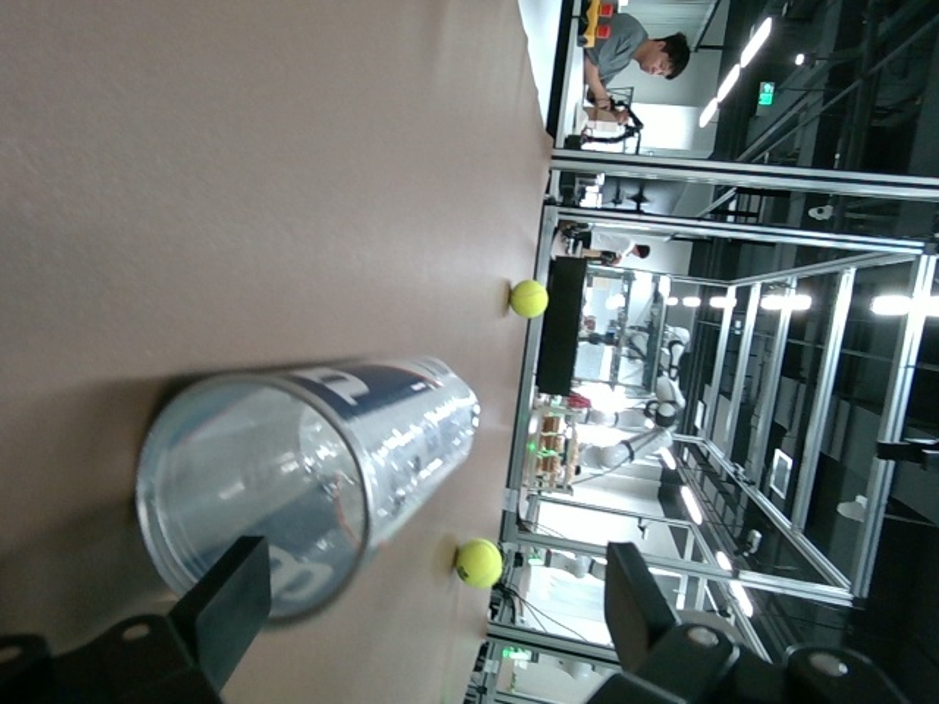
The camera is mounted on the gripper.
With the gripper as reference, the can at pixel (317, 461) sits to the left.
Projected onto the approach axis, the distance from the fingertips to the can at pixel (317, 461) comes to four inches.
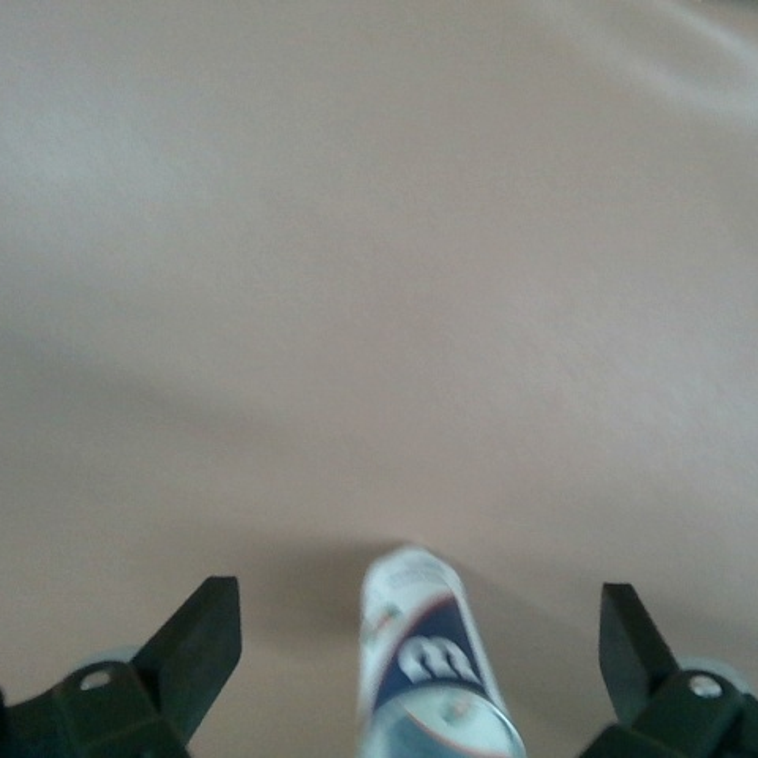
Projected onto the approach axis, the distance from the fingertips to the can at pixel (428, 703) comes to four inches.
